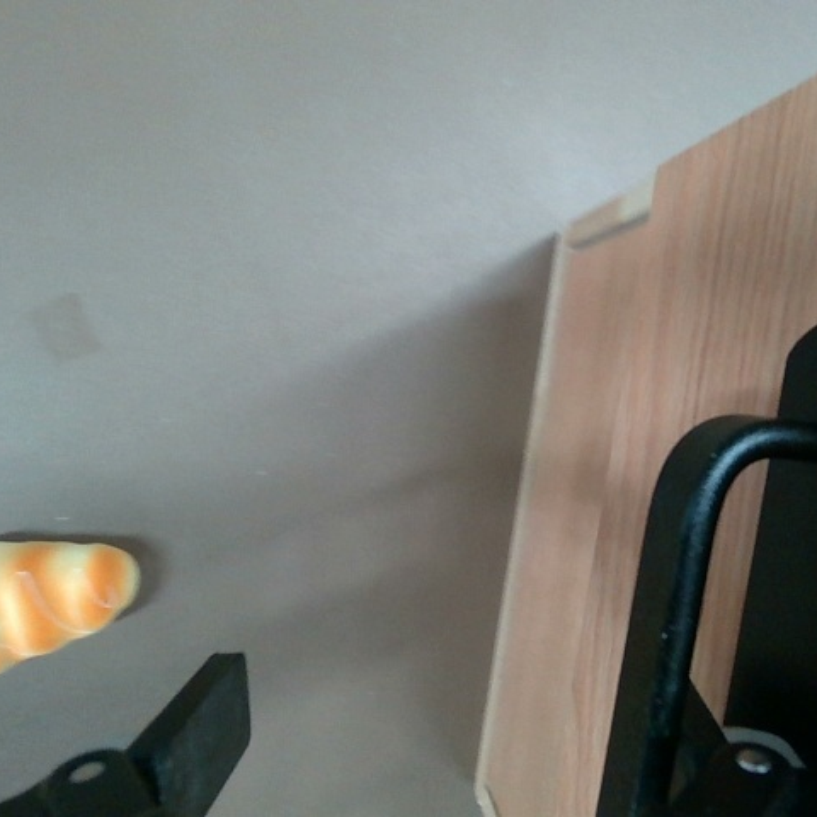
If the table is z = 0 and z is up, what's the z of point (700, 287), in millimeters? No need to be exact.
161 millimeters.
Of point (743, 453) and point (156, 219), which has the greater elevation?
Point (743, 453).
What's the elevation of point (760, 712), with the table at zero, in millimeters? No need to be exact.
235 millimeters.
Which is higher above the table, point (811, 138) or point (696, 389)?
Point (811, 138).
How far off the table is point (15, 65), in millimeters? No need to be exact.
0 millimeters.
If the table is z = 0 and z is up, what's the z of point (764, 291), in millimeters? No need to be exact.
193 millimeters.
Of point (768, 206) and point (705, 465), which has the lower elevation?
Point (768, 206).
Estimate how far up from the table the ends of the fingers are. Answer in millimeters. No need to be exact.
202 millimeters.
